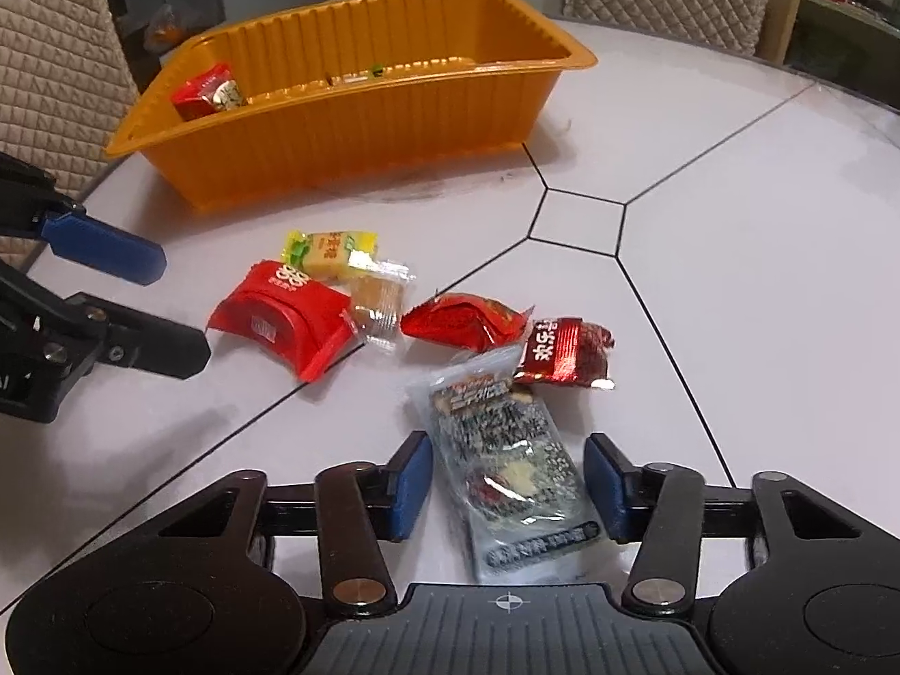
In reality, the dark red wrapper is 3 centimeters wide.
